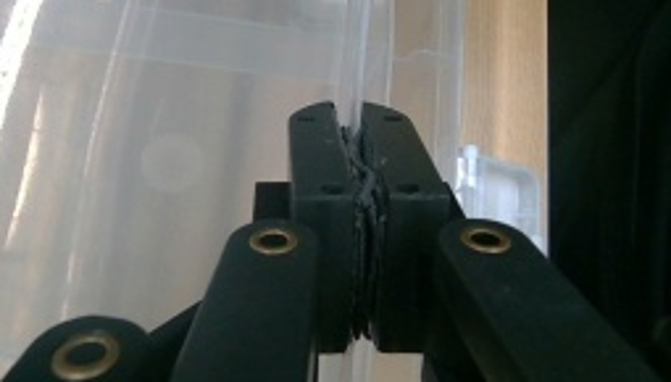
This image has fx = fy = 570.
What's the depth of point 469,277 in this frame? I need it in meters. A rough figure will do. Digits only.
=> 0.07
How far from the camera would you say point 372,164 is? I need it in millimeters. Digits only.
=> 96
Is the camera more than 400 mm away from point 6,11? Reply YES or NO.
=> NO.
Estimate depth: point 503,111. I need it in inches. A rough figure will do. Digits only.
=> 12
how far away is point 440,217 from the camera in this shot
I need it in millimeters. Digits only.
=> 84
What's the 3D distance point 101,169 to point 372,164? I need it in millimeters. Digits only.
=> 158
